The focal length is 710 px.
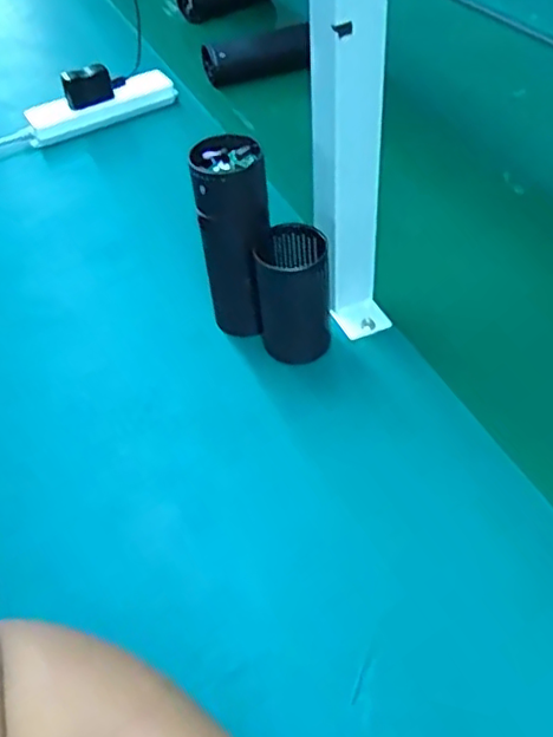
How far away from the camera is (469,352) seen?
83.6 cm

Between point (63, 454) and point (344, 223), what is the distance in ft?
0.913

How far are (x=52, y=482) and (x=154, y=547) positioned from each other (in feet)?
0.340

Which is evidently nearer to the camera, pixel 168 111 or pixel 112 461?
pixel 112 461

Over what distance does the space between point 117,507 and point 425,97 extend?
909mm

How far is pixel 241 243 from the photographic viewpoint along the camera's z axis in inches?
21.04

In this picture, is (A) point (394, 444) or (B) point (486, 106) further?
(B) point (486, 106)

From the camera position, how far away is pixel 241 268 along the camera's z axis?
1.808 ft

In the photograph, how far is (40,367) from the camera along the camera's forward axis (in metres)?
0.592

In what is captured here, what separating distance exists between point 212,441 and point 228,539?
0.077 metres

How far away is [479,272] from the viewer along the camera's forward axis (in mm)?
818

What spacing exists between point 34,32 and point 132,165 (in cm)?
42.0

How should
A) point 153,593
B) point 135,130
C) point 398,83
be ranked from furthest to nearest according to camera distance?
point 398,83 > point 135,130 > point 153,593

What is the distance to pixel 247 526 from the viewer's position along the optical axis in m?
0.476

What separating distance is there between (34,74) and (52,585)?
78.7 cm

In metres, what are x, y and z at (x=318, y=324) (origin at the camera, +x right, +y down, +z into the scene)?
(0.032, -0.036, 0.555)

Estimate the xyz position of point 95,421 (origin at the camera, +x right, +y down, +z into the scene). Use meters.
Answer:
(-0.141, 0.039, 0.550)

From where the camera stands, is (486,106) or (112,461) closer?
(112,461)

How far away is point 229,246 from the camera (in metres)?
0.535

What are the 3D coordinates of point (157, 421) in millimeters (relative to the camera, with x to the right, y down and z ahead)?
(-91, 38, 541)

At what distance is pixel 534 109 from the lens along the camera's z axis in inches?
45.32

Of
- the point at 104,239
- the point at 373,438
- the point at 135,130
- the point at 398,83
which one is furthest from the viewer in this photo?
the point at 398,83

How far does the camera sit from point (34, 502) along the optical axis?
20.40 inches
